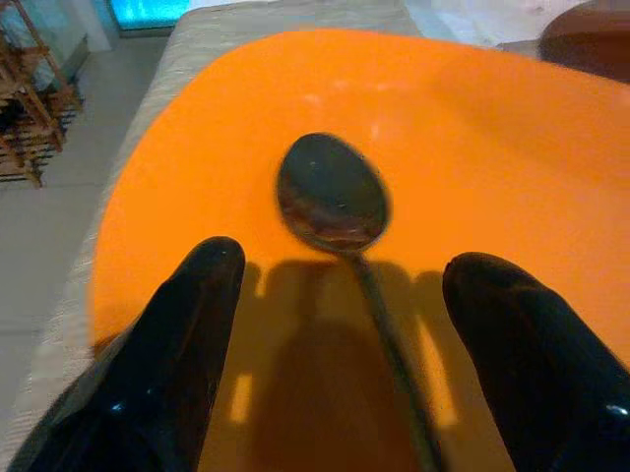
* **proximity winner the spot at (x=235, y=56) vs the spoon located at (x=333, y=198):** the spoon located at (x=333, y=198)
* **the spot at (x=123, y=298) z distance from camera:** 11.2 cm
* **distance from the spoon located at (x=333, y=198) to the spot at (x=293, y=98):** 6.3 cm
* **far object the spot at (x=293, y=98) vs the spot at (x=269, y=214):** the spot at (x=293, y=98)
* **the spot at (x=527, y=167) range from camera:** 16.1 cm
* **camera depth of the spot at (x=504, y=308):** 7.7 cm
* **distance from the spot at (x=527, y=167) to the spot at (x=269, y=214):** 10.6 cm
